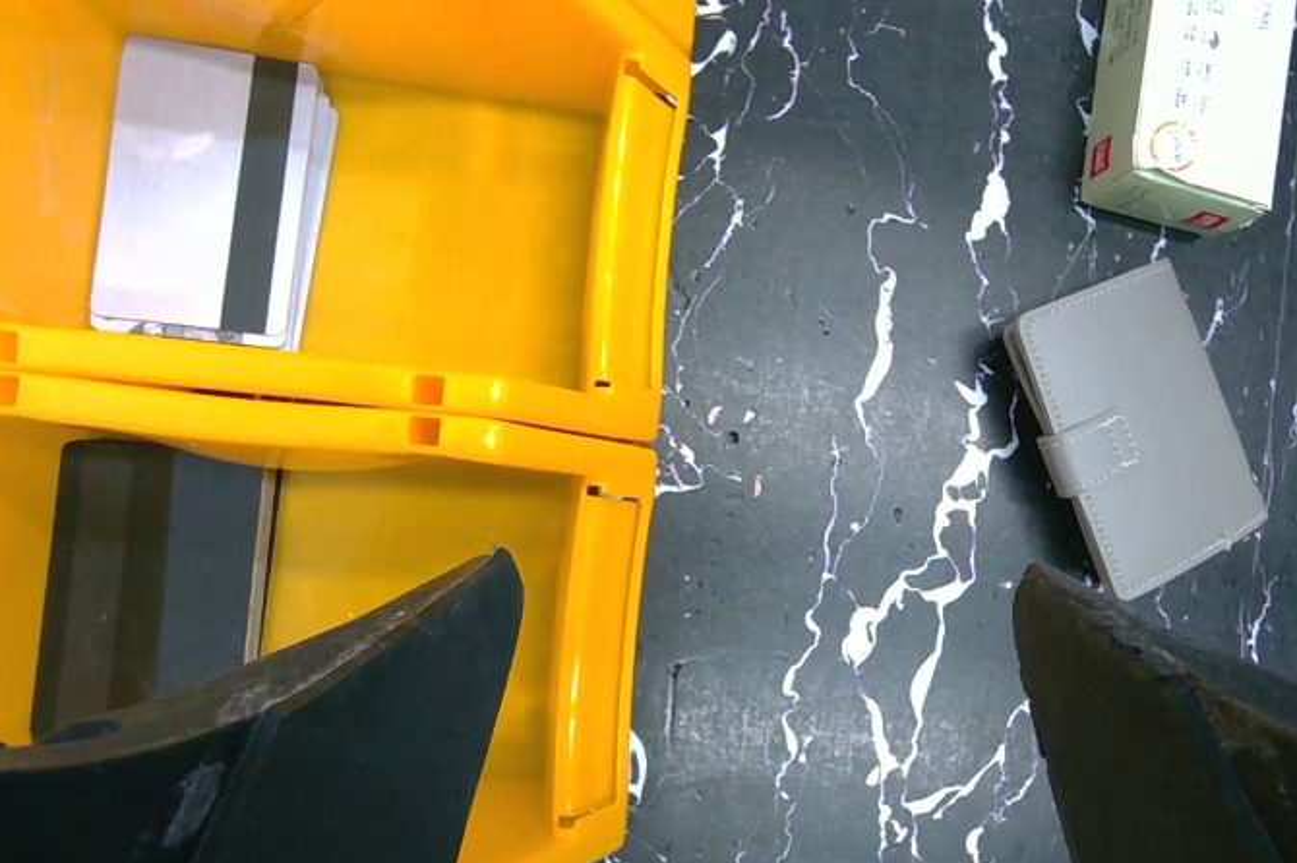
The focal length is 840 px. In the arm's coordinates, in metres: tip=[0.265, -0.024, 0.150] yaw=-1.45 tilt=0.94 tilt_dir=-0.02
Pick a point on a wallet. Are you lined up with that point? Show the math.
Wallet: pixel (1139, 446)
Going straight down, the gripper lands at: (687, 544)
Gap right in the picture: about 0.152 m
Gap up in the picture: about 0.034 m
Picture right, in the arm's axes = (cos(yaw), sin(yaw)) = (cos(-1.45), sin(-1.45)) = (0.121, -0.993)
Picture up, in the arm's axes = (-sin(yaw), cos(yaw)) = (0.993, 0.121)
Move = gap right * picture right + gap up * picture up = 0.152 * (0.121, -0.993) + 0.034 * (0.993, 0.121) = (0.052, -0.147) m
Goal = tip + move = (0.265, -0.024) + (0.052, -0.147) = (0.317, -0.171) m
Distance to move = sqrt(0.052^2 + (-0.147)^2) = 0.156 m
Lined up (within 0.02 m)? 0.156 >= 0.02, so no
